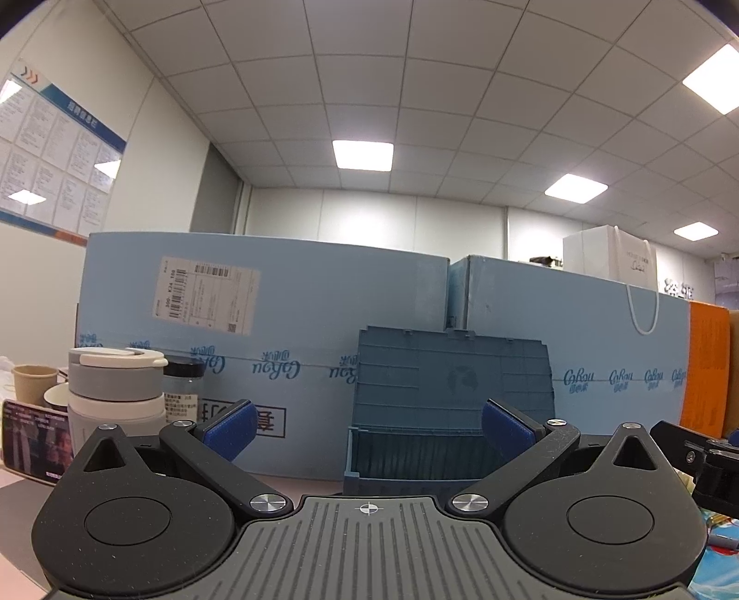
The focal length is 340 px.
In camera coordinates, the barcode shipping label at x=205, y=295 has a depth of 14.1 inches.
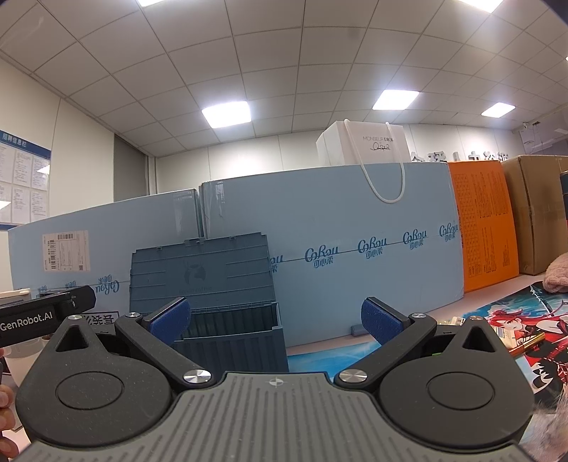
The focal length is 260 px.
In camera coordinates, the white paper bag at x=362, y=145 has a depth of 17.2 inches.
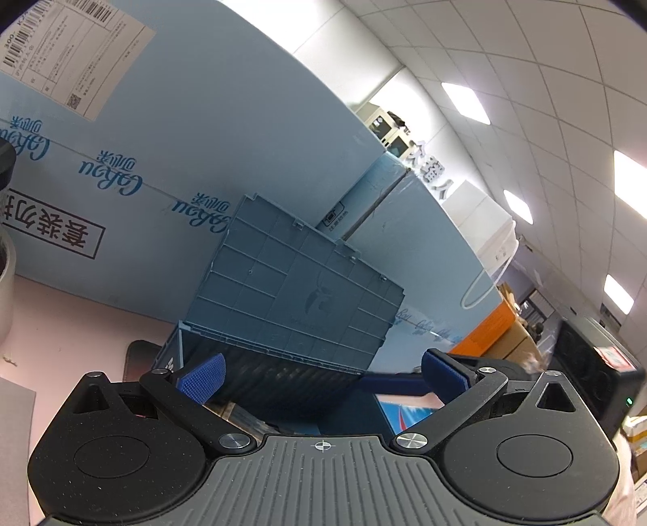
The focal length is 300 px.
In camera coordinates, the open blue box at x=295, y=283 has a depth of 9.0 inches.
